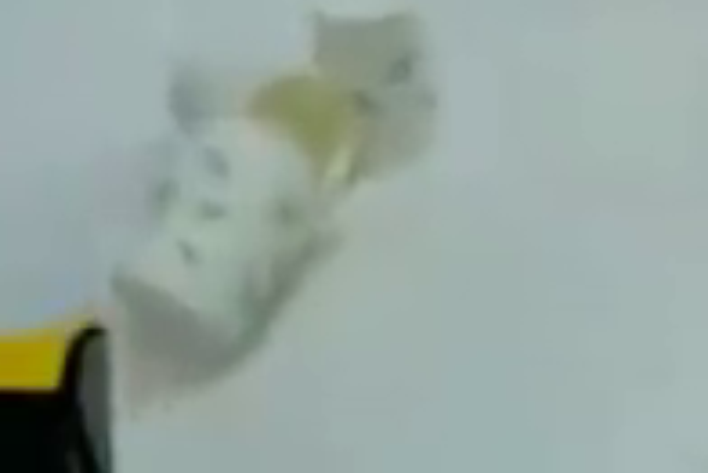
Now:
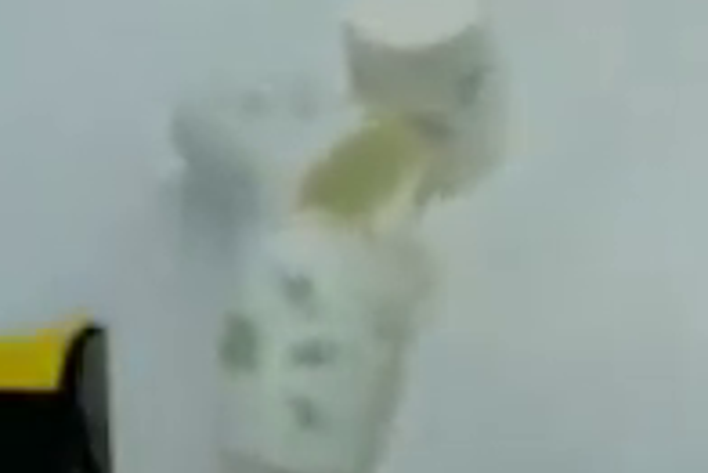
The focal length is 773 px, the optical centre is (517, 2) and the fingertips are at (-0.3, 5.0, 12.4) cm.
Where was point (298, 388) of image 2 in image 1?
[193, 236]
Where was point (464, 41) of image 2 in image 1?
[397, 22]
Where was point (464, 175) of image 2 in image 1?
[387, 156]
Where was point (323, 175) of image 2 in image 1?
[264, 97]
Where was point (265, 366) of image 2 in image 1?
[176, 216]
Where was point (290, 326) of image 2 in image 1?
[204, 189]
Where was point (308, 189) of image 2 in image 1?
[253, 105]
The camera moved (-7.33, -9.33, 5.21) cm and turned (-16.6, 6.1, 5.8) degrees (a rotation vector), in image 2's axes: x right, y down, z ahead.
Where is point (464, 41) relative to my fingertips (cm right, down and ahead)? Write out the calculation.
In image 1: (397, 22)
Lens distortion: small
With the camera's turn undone = (397, 22) rotated by (16.6, -6.1, -5.8) degrees = (296, -191)
Shift in y = -191 - 41 = -232 px
Pixels from centre = -191 - 2 = -193 px
Depth = (focal length · move down - pixels from centre · move ahead) / shift = (773 · (-9.33) - (-193) · 5.21) / (-232) = (-7212.09 - (-1005.53)) / (-232) = -6206.56 / (-232) = 26.8 cm
Right of the camera = (x - centre x) · depth / focal length = (464 - 517) · 26.8 / 773 = -1.8 cm
Down from the camera = (y - centre y) · depth / focal length = (41 - 2) · 26.8 / 773 = 1.4 cm
Offset = (right, down, depth) - fingertips = (-1.8, 1.4, 26.8) - (-0.3, 5.0, 12.4) = (-1.5, -3.6, 14.4) cm
If I closed now, would that point be between the fingertips? no
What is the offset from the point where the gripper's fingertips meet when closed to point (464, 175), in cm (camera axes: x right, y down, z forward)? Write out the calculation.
In image 1: (387, 156)
Lens distortion: small
With the camera's turn undone = (387, 156) rotated by (16.6, -6.1, -5.8) degrees = (308, -52)
Shift in y = -52 - 175 = -227 px
Pixels from centre = -52 - 2 = -54 px
Depth = (focal length · move down - pixels from centre · move ahead) / shift = (773 · (-9.33) - (-54) · 5.21) / (-227) = (-7212.09 - (-281.34)) / (-227) = -6930.75 / (-227) = 30.5 cm
Right of the camera = (x - centre x) · depth / focal length = (464 - 517) · 30.5 / 773 = -2.1 cm
Down from the camera = (y - centre y) · depth / focal length = (175 - 2) · 30.5 / 773 = 6.8 cm
Offset = (right, down, depth) - fingertips = (-2.1, 6.8, 30.5) - (-0.3, 5.0, 12.4) = (-1.8, 1.8, 18.1) cm
If I closed now, would that point be between the fingertips? no
